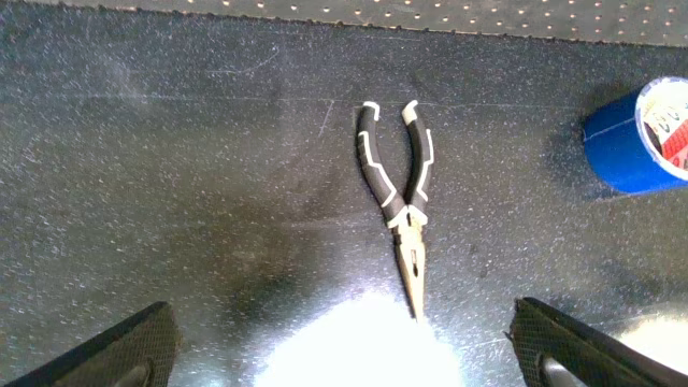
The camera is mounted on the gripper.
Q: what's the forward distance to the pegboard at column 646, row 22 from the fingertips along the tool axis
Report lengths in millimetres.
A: 296 mm.
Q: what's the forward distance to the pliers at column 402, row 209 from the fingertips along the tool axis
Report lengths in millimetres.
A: 153 mm.
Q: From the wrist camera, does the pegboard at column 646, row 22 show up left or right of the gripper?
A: Right.
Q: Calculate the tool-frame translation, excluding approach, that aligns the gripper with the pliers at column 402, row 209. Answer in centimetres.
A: 3.8 cm to the right and 4.8 cm down.
